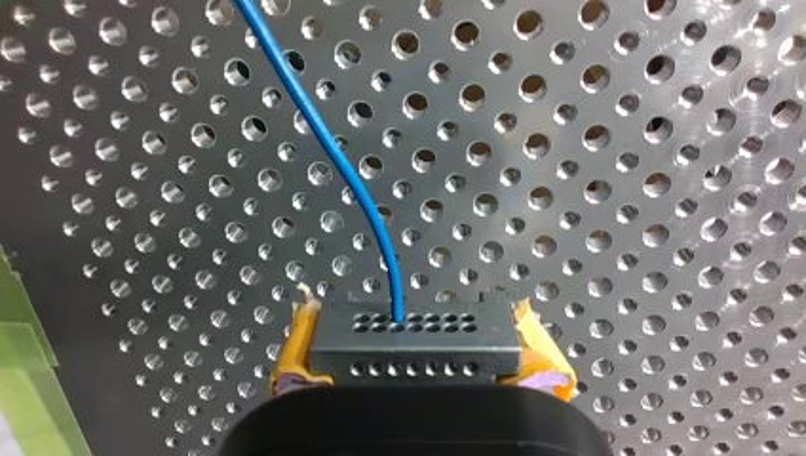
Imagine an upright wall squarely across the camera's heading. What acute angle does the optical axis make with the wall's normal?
63 degrees
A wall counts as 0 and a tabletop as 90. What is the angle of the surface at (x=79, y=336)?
90 degrees
